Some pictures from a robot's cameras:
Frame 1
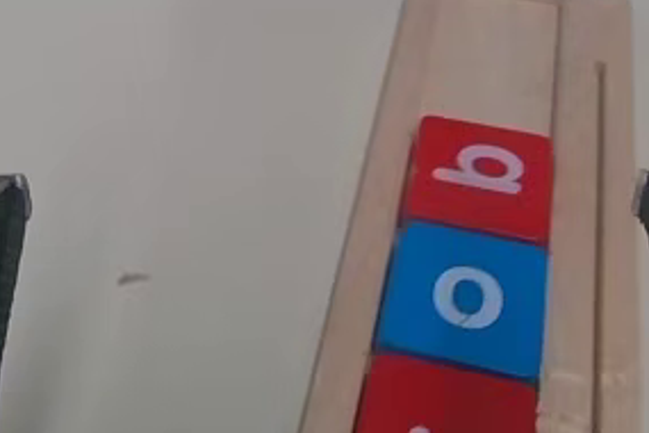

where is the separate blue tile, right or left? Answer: Right.
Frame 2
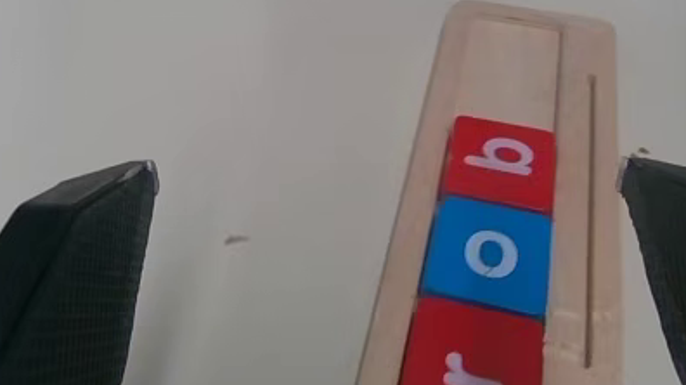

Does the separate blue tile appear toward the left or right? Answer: Right.
